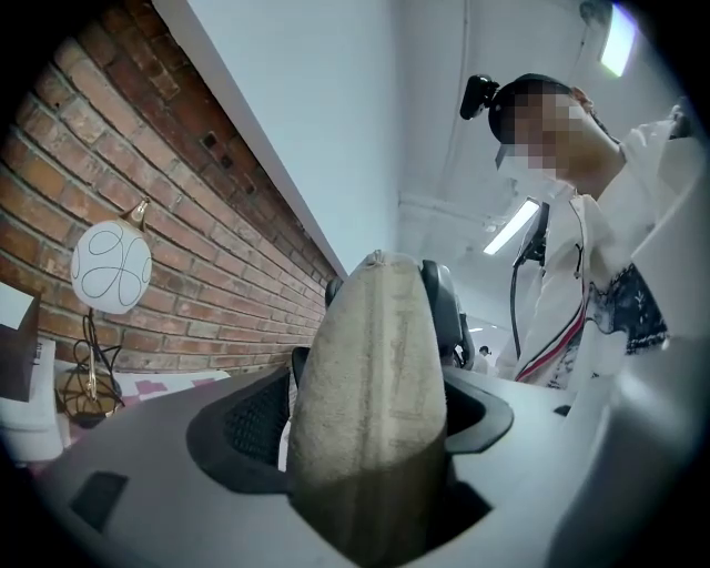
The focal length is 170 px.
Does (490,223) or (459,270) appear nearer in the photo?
(490,223)

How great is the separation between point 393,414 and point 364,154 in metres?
1.040

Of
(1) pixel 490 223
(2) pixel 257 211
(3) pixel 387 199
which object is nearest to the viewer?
(2) pixel 257 211

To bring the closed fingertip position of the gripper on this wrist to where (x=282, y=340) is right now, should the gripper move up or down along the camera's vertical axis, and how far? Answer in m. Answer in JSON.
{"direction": "down", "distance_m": 0.231}

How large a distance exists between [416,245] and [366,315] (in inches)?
130.11

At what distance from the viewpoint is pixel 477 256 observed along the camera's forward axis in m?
2.494

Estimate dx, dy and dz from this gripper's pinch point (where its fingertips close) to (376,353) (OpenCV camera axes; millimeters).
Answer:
(3, -21, -30)

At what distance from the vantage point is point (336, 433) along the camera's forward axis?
0.066m

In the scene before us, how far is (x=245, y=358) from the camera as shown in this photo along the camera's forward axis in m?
0.633

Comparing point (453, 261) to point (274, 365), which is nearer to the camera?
point (274, 365)

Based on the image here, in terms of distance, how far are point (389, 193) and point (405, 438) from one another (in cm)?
174.7

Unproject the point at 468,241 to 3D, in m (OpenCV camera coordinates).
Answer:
(1.808, -0.751, 2.286)

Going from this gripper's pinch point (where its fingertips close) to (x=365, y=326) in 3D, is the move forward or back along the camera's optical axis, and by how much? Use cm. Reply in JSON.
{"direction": "back", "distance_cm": 2.2}

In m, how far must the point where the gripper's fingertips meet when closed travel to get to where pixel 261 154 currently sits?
0.558

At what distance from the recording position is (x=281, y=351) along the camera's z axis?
0.882m

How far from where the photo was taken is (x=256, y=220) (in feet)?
1.676

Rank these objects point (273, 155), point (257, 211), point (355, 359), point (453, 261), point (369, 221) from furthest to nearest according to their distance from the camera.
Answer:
point (453, 261) → point (369, 221) → point (257, 211) → point (273, 155) → point (355, 359)

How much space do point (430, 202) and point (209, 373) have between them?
2419mm

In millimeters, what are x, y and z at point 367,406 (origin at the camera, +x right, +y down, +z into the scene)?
(7, 56, 70)

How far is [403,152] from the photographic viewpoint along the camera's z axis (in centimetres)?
140.4

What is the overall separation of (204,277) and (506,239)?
2.899m

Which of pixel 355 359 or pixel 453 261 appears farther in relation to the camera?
pixel 453 261

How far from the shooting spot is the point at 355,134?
61.2 centimetres

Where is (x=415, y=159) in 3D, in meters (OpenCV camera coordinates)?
(0.705, -1.486, 1.572)

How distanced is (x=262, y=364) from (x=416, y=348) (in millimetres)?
908

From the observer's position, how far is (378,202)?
1.243 m

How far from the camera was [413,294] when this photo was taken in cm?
9.4
